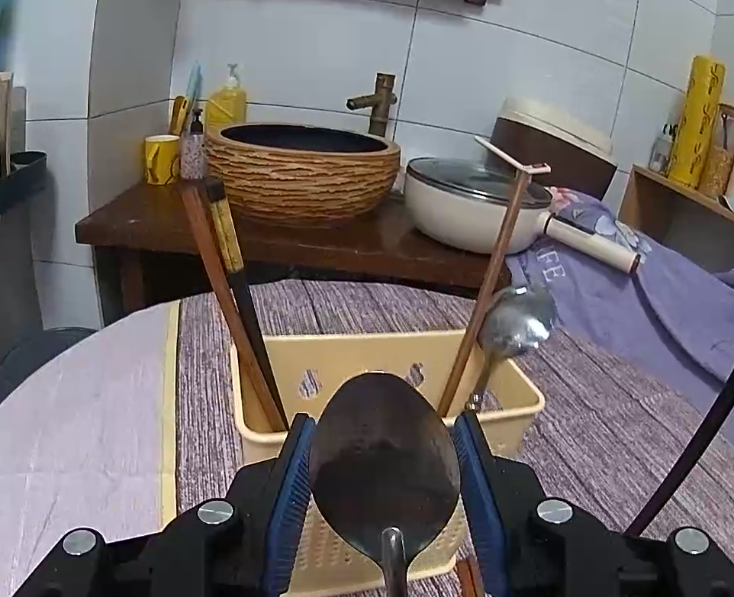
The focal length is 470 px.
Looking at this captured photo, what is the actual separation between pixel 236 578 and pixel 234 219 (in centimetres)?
80.3

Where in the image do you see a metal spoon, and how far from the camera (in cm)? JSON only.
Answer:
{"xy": [385, 469], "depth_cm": 9.8}

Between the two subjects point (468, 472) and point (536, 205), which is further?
point (536, 205)

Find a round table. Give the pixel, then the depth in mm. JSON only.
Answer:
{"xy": [46, 476], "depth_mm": 277}

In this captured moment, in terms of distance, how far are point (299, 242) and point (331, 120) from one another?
481 millimetres

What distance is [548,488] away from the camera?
35.0cm

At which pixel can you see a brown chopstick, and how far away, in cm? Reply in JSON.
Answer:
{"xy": [489, 285], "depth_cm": 25.5}

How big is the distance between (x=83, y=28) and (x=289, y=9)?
51.7 cm

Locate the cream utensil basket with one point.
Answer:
(511,400)

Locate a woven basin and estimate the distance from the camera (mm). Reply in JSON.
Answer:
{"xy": [305, 171], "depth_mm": 731}

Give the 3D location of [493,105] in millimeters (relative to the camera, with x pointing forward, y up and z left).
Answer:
(1083, 488, -315)

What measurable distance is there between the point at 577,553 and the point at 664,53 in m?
1.423

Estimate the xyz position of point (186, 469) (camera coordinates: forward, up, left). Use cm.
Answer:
(32.1, -12.9, 13.8)

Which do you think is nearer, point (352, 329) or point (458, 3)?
point (352, 329)

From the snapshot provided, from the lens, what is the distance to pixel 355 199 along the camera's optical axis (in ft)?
2.645

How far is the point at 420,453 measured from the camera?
100 millimetres

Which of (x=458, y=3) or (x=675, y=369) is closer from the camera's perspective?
(x=675, y=369)

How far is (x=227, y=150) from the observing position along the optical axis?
745mm

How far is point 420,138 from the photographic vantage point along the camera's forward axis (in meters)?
1.120

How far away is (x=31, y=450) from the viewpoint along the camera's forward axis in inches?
11.55

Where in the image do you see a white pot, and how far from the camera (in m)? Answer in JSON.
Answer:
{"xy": [465, 201], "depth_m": 0.744}

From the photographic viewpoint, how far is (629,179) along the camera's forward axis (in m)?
1.160

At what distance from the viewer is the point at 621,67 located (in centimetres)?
101.9
